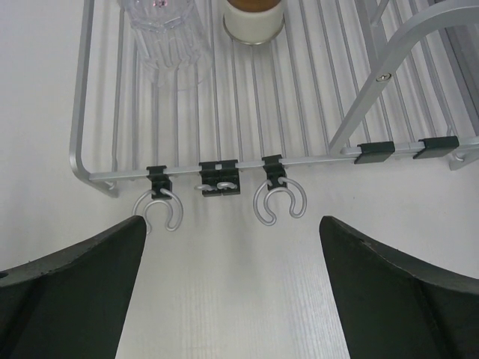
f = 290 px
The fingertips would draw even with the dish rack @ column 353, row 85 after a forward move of 265 mm.
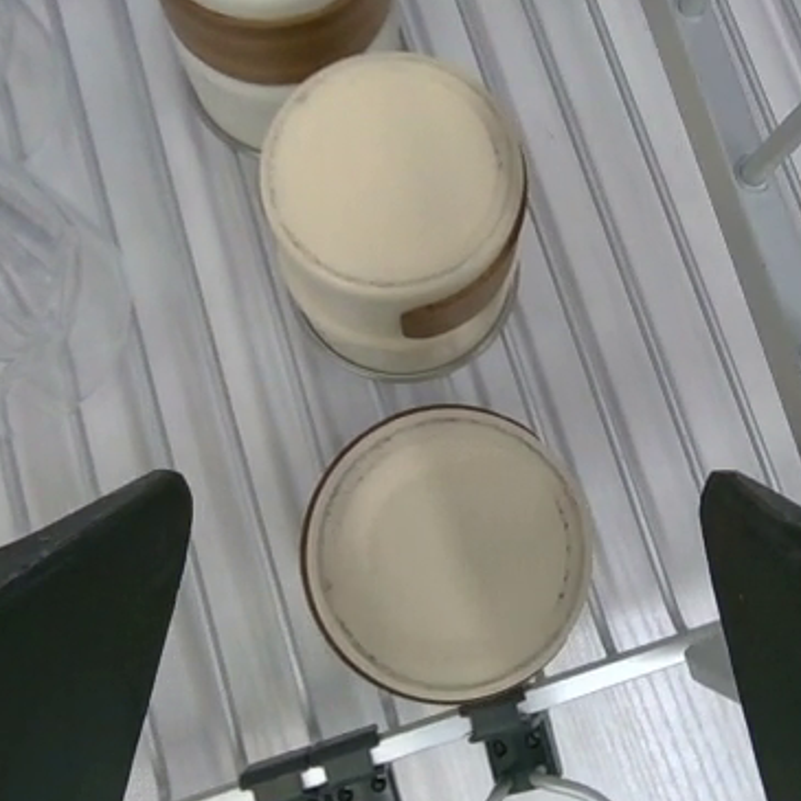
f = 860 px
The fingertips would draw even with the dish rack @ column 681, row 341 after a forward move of 143 mm.
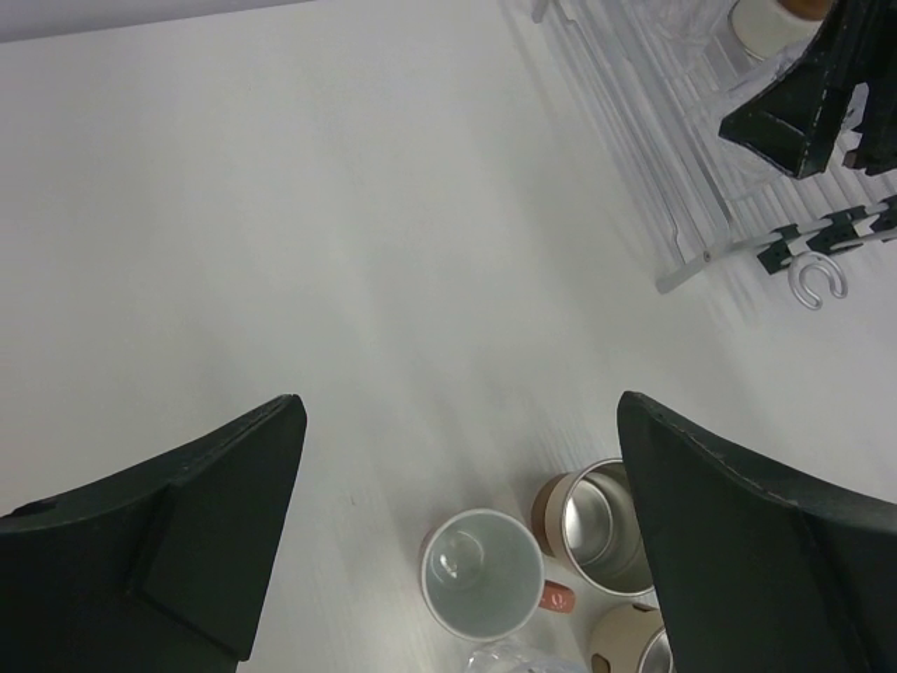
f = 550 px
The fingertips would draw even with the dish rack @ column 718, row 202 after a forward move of 336 mm.
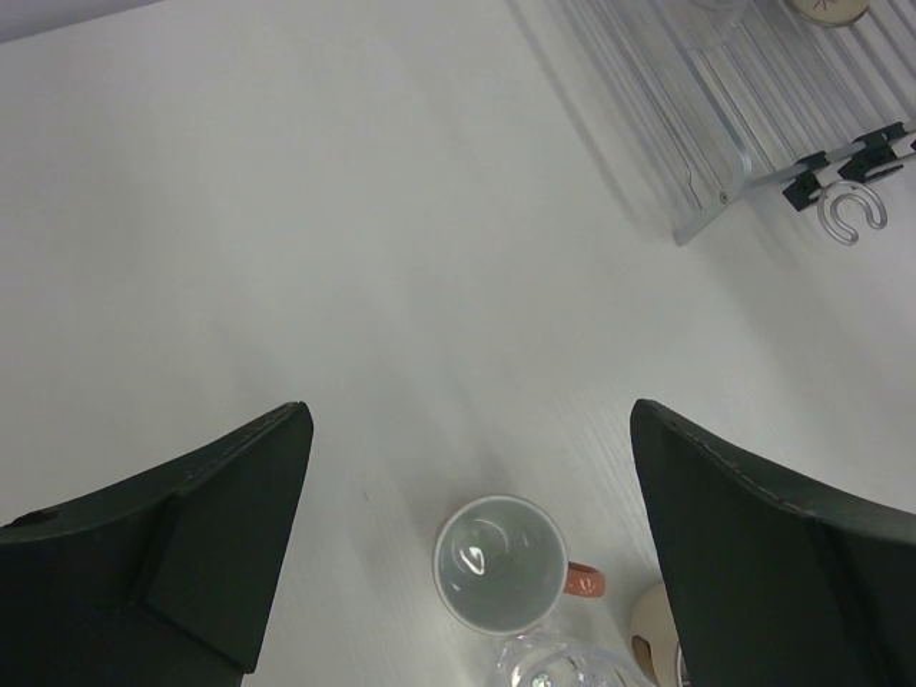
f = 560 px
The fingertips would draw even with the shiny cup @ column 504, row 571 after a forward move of 35 mm.
